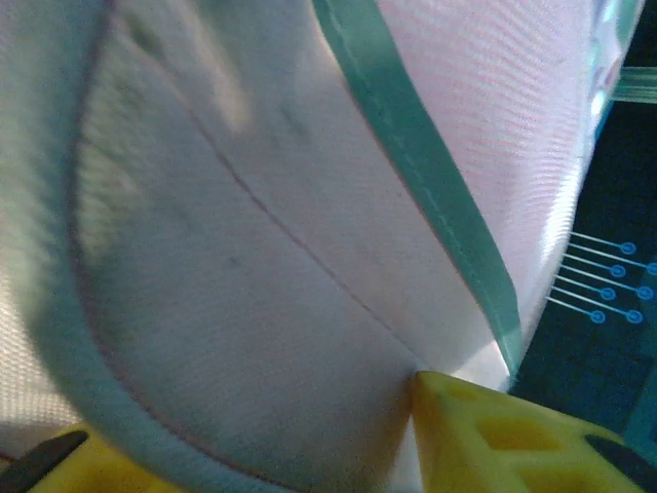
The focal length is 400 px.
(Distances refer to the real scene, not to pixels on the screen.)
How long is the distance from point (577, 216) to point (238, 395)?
0.712m

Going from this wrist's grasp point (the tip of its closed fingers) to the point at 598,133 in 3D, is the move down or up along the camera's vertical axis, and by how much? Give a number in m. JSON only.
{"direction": "up", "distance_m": 0.220}

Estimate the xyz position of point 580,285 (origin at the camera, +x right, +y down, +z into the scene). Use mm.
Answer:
(386, 60, 607)

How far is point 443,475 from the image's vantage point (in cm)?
6.1

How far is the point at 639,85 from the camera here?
614 mm

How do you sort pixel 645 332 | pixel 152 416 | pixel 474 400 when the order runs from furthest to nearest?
pixel 645 332, pixel 474 400, pixel 152 416

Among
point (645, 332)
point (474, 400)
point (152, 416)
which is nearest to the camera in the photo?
point (152, 416)

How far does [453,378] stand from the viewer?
0.083 m

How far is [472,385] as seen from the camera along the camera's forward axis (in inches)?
3.15

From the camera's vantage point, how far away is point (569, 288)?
2.017 ft

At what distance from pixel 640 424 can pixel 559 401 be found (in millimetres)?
92

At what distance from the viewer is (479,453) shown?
58 millimetres

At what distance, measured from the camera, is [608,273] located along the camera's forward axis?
59.2 centimetres

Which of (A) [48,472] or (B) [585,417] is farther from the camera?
(B) [585,417]

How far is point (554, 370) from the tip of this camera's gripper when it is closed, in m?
0.623

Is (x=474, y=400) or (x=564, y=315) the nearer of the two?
(x=474, y=400)

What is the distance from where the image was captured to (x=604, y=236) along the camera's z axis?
23.93 inches

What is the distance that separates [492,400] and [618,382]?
2.049ft

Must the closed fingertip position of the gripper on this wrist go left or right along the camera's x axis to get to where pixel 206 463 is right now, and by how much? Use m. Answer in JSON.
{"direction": "left", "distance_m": 0.019}

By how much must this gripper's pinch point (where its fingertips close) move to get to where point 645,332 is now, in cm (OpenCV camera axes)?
(43.8, 8.5, 45.5)

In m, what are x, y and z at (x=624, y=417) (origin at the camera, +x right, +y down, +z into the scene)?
(0.400, 0.232, 0.534)

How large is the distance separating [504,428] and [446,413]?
0.011 metres

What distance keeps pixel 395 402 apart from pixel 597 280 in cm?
64.5

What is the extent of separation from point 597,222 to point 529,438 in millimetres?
681

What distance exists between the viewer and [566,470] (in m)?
0.055

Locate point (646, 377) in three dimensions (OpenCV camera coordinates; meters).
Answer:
(0.429, 0.177, 0.534)

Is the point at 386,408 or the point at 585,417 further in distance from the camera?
the point at 585,417
